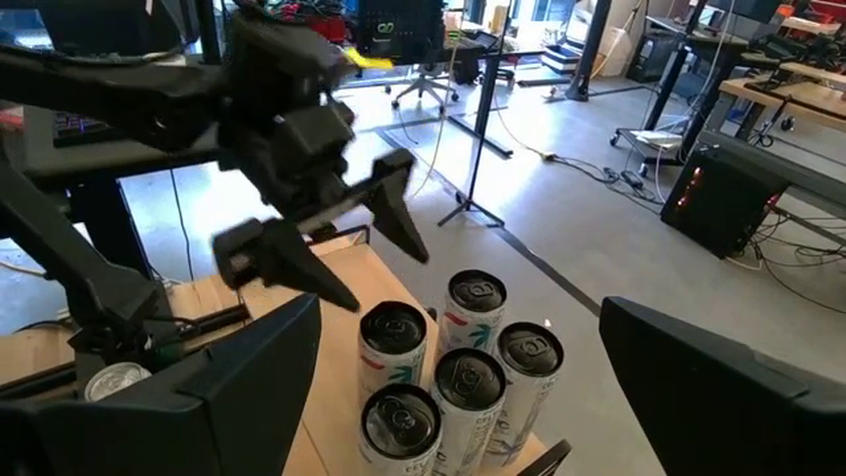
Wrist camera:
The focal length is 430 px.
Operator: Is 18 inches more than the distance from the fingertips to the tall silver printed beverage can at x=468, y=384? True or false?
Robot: True.
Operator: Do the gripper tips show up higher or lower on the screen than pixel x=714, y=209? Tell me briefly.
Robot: In the shot, the gripper tips appear lower than pixel x=714, y=209.
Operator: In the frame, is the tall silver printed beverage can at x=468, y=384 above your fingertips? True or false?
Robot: False.
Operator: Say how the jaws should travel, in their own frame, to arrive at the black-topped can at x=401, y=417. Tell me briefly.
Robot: Roughly 1 inch to the left, 6 inches down and 5 inches forward.
